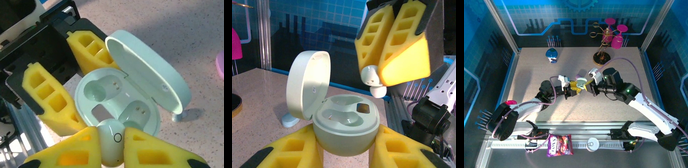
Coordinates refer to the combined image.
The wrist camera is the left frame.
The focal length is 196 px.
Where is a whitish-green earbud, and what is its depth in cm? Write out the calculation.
Location: (113, 140)
Edges: (109, 118), (116, 166)
Size in the image = √((116 - 109)² + (166 - 118)²) = 49 px
Physical size ≈ 2.1 cm
Depth = focal length · physical size / size in the image = 196 · 2.1 / 49 = 8.4 cm
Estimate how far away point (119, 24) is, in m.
0.500
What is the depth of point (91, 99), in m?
0.125
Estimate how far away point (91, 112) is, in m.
0.118
